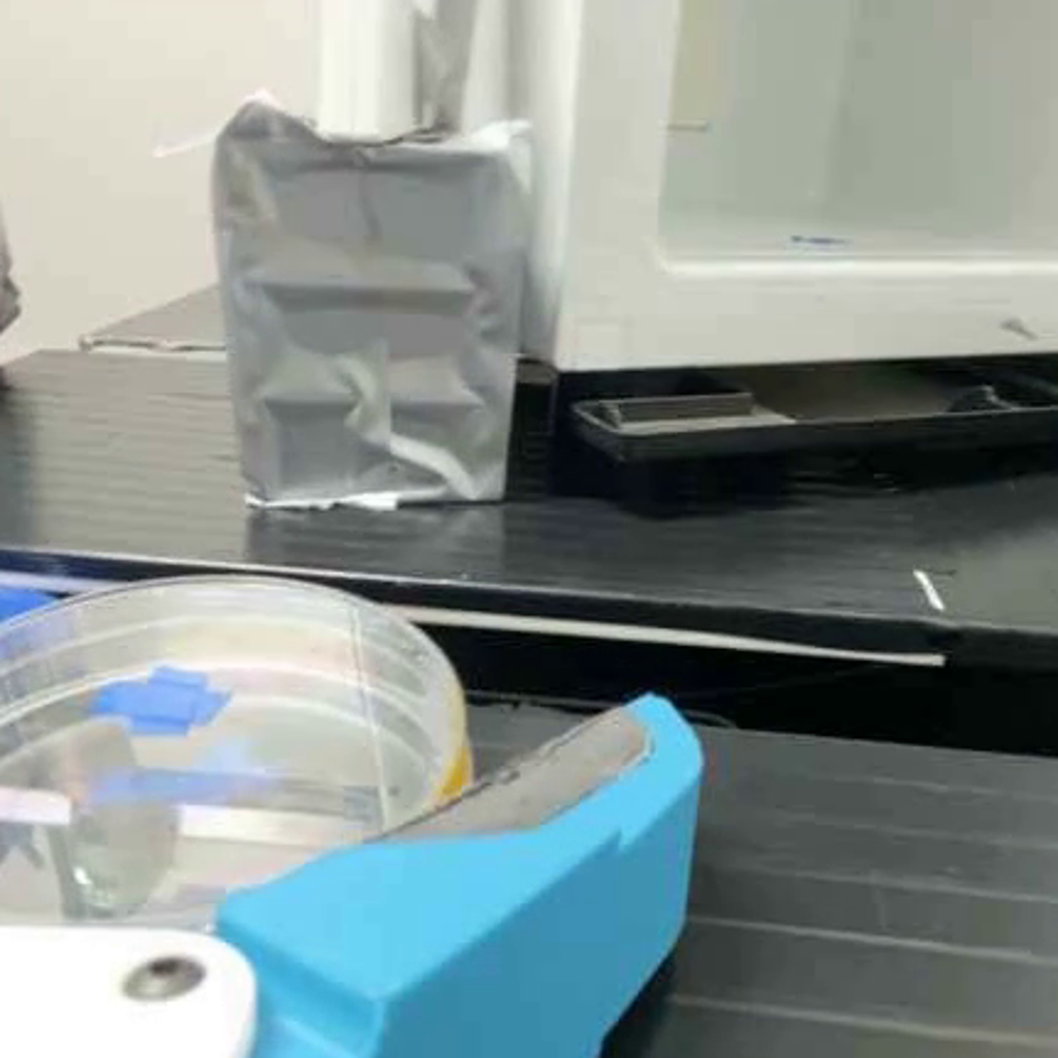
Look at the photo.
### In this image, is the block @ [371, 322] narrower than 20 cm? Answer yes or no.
Yes.

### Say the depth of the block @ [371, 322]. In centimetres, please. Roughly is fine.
34 cm.

